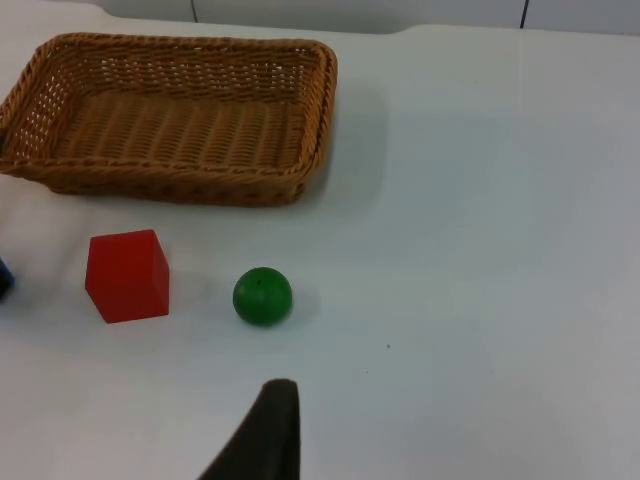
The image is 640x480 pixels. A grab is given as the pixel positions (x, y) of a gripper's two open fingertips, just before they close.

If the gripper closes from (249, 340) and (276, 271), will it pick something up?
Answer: Yes

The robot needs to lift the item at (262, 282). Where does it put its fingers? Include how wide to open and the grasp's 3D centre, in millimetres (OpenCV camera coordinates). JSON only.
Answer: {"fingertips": [[220, 314], [305, 295]], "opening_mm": 66, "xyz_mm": [-42, 36, 461]}

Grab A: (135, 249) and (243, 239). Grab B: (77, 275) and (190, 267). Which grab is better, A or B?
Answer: B

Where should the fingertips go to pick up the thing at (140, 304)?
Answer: [[84, 274], [182, 283]]

